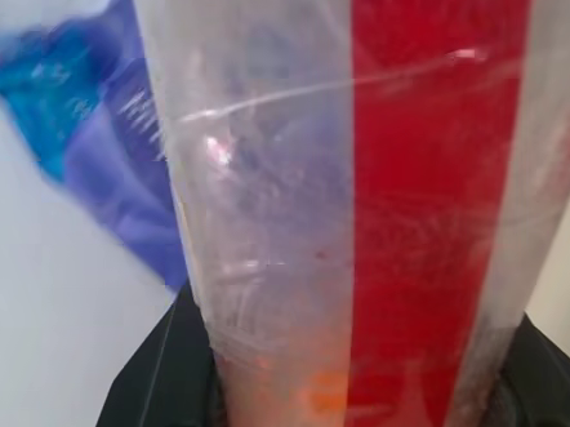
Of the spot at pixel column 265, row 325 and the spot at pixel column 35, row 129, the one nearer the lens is the spot at pixel column 265, row 325.
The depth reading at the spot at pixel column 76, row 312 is 48.6 centimeters.
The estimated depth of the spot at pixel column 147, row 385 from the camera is 6.2 centimeters.
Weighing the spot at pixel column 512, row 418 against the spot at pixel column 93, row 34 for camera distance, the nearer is the spot at pixel column 512, row 418.
